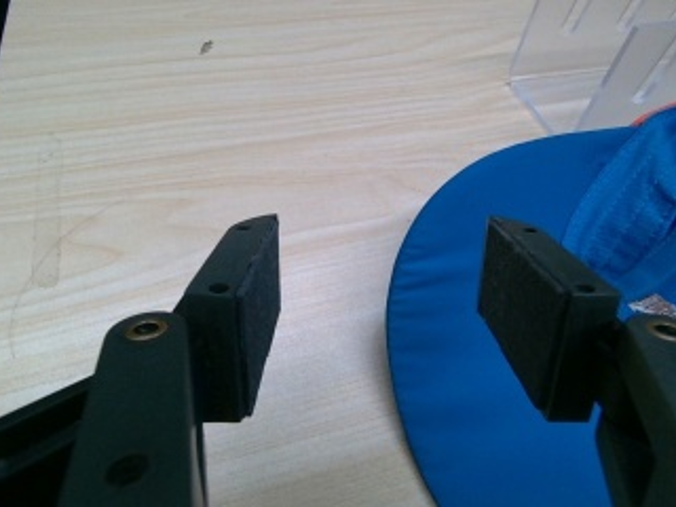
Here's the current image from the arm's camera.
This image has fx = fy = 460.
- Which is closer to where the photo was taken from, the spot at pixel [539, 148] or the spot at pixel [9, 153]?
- Going with the spot at pixel [539, 148].
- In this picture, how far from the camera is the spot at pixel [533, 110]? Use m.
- 0.257 m.
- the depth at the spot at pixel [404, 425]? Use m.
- The depth is 0.146 m.
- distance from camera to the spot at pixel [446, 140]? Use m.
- Roughly 0.238 m from the viewpoint.
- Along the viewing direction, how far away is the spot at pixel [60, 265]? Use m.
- It's about 0.181 m away.
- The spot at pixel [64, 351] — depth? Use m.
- Somewhere near 0.160 m.
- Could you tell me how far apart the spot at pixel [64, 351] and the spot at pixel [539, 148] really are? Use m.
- It's about 0.183 m.
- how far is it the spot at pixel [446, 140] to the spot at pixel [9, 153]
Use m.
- The distance is about 0.210 m.
